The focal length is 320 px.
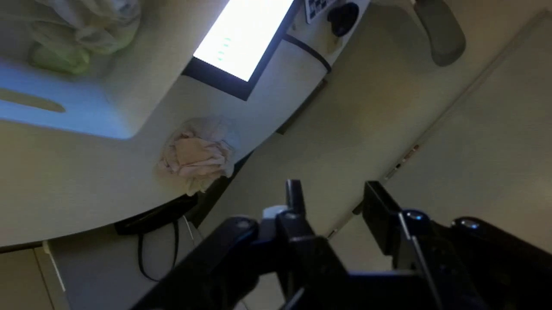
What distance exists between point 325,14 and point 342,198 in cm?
132.5

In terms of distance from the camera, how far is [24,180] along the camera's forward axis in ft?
2.184

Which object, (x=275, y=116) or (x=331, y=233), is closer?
(x=275, y=116)

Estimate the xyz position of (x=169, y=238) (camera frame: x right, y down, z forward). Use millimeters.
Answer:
(-425, 323, 1244)

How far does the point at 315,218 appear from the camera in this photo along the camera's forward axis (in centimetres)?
209.3

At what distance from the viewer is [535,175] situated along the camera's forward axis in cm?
142.6

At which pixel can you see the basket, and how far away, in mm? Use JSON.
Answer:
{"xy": [89, 109], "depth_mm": 513}

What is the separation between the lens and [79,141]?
0.678 metres

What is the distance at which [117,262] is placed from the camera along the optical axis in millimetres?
1104

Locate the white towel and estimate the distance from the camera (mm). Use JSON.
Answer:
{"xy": [97, 24], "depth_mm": 486}

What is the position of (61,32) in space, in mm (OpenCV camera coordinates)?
(-321, -185, 470)

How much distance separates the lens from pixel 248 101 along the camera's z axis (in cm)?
93.0

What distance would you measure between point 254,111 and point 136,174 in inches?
15.10

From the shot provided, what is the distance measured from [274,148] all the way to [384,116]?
80.4 centimetres

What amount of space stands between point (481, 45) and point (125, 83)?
5.359 feet

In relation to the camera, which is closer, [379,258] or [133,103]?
[133,103]

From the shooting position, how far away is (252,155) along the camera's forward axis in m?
2.387

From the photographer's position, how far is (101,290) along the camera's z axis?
1031 millimetres

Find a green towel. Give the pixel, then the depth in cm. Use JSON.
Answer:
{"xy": [60, 60], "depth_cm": 51.7}

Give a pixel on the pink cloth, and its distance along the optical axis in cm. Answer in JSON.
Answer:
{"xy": [196, 153], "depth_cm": 88.2}

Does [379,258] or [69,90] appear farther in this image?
[379,258]
